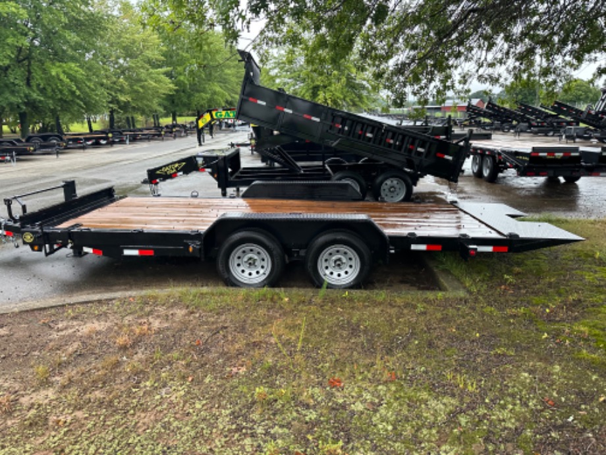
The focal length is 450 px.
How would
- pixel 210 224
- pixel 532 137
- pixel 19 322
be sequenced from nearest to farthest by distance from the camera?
pixel 19 322 → pixel 210 224 → pixel 532 137

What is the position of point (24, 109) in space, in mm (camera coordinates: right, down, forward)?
(-15667, -6603, 25500)

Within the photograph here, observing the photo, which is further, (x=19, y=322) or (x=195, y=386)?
(x=19, y=322)

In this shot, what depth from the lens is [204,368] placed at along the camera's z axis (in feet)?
11.7

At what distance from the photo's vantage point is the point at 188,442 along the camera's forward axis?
9.12 ft

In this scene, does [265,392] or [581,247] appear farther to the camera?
[581,247]

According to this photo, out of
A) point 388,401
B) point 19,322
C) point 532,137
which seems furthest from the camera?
point 532,137

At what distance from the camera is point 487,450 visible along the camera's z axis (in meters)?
2.70

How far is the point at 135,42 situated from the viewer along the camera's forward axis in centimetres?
3659

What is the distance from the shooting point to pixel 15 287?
5.64 metres

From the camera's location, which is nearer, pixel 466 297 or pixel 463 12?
pixel 466 297

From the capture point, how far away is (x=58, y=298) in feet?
16.2

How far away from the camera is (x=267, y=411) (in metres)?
3.04

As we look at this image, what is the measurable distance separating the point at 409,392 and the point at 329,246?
2.15m

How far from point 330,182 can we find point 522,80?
328cm

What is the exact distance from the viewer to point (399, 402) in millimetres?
3113

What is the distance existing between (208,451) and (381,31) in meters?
6.29

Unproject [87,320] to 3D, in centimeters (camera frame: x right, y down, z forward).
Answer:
(-208, 89, 438)

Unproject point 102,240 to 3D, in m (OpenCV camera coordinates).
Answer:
(-2.38, 0.15, 5.39)

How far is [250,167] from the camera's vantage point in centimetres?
1045

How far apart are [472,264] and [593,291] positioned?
1369 millimetres

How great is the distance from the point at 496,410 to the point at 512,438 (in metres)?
0.26

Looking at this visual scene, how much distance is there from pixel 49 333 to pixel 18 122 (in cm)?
3592
